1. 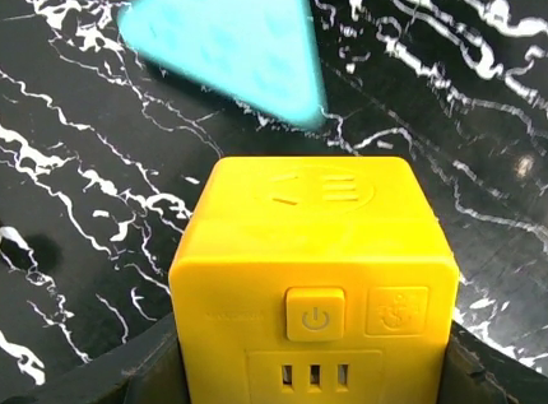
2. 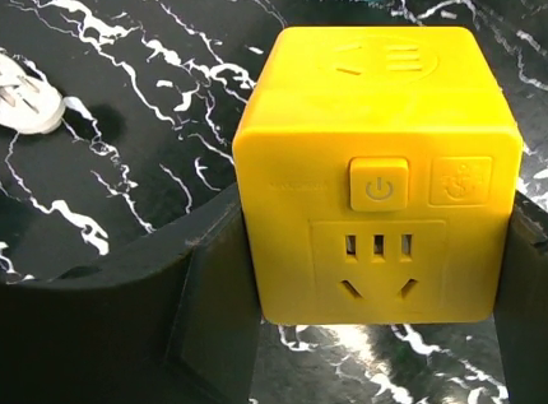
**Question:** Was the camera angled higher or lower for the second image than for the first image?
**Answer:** lower

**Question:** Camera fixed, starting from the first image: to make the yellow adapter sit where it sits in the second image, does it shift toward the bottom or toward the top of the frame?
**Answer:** toward the top

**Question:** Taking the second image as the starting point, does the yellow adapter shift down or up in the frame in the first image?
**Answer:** down

